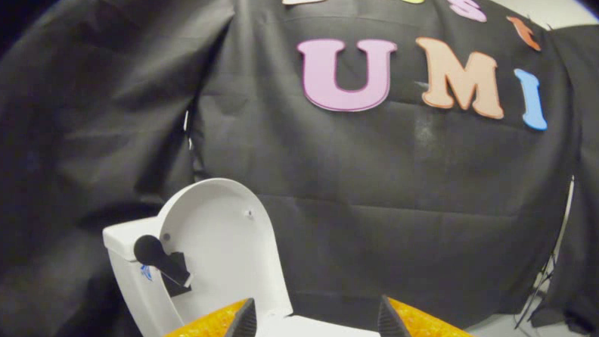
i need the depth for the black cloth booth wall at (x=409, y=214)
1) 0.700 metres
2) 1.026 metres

1

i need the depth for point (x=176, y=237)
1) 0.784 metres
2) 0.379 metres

2

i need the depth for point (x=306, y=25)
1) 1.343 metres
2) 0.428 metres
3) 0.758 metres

3

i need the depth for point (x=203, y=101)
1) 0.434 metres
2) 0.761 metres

2

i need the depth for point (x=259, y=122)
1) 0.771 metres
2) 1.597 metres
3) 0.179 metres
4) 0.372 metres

1

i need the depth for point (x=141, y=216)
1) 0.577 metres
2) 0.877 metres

1

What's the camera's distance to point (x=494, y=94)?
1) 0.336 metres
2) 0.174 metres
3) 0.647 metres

3

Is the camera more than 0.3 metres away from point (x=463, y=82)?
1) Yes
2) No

1

